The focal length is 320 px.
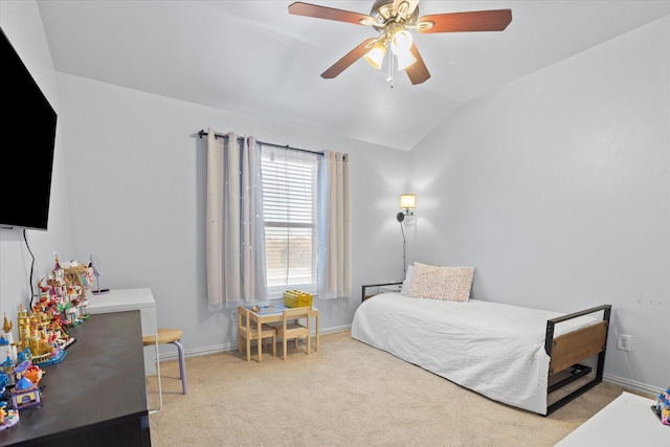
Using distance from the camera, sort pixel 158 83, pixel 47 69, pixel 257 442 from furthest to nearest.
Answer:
pixel 158 83 > pixel 47 69 > pixel 257 442

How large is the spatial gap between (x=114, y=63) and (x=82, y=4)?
44 centimetres

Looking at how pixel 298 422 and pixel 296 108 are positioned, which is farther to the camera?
pixel 296 108

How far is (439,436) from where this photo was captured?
189 cm

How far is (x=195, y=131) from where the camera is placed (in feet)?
9.85

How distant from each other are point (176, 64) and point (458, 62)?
2.48 metres

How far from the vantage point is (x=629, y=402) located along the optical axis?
62.2 inches

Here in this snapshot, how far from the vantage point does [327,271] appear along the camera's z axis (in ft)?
12.0

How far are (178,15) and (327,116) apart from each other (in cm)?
165

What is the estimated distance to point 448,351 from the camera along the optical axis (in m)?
2.65

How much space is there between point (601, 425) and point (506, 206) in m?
2.29

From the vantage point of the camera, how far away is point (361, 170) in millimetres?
4055

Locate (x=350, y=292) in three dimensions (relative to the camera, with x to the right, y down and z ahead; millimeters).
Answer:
(182, 827, 3861)

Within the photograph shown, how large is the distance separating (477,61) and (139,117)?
3.06m

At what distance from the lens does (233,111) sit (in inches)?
125

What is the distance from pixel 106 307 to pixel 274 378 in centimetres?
134

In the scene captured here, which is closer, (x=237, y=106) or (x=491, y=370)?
(x=491, y=370)

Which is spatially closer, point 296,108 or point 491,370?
point 491,370

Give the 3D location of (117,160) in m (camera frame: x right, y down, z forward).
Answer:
(-1.81, -0.52, 2.68)

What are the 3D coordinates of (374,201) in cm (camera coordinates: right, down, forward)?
(51, -28, 415)

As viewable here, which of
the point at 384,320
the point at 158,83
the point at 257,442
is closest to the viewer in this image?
the point at 257,442

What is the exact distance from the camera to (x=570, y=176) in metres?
2.87

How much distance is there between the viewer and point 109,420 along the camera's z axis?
29.5 inches
